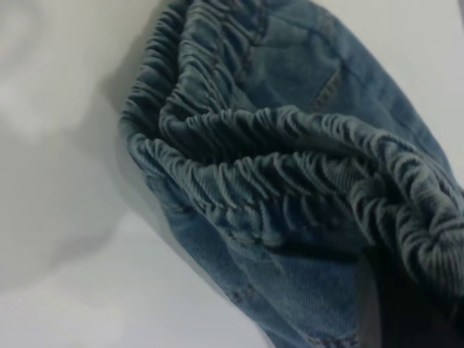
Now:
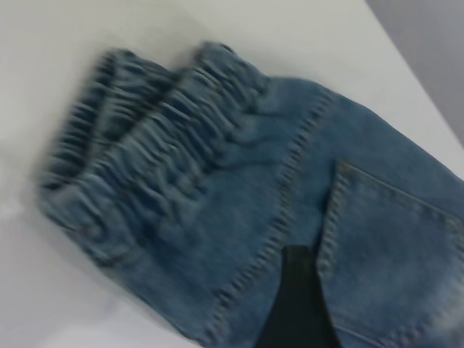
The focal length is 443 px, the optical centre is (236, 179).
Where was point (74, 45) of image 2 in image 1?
out of view
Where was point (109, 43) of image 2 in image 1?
out of view
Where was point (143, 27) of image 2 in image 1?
out of view
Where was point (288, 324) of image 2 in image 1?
on the gripper
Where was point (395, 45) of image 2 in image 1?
out of view
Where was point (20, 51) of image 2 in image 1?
out of view
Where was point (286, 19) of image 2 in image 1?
out of view
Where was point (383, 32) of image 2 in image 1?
out of view
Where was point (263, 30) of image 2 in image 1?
out of view
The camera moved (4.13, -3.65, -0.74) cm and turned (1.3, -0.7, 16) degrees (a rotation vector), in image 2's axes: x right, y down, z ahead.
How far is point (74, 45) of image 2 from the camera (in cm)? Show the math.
In image 1: out of view, so can't triangulate
Estimated depth ≈ 23.4 cm
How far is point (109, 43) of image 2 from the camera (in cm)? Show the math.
In image 1: out of view, so can't triangulate
Estimated depth ≈ 24.7 cm
